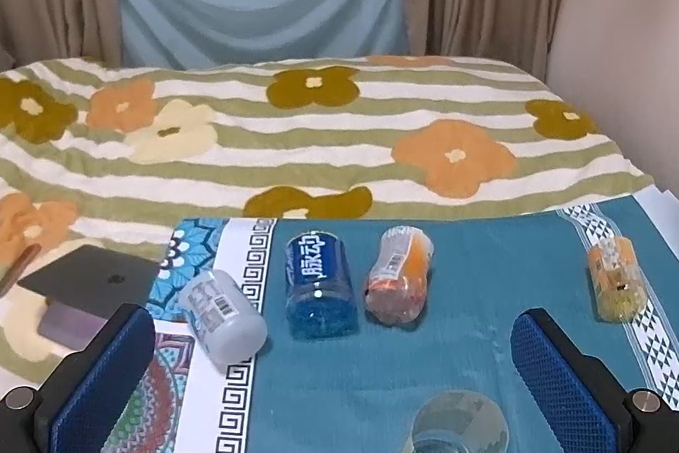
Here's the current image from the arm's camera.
To approach the orange-filled bottle located at (398, 286) from the side facing the white bottle located at (224, 317), do I come in from the right or left, in the camera view? Left.
If the box drawn around the orange-filled bottle located at (398, 286) is expanded until it covers the white bottle located at (224, 317) too, which vertical edge of the box stays where it was, the right or left one? Right.
One person says the dark laptop is left of the blue bottle located at (320, 294) in the camera view; another says right. Which word did the mistaken person use: right or left? Right.
In a camera coordinate system whose z axis points into the scene, would the dark laptop sit at a lower z than the orange-filled bottle located at (398, 286)? No.
If a cursor moved straight across the picture from left to right, would it pass the dark laptop before the blue bottle located at (320, 294)? Yes.
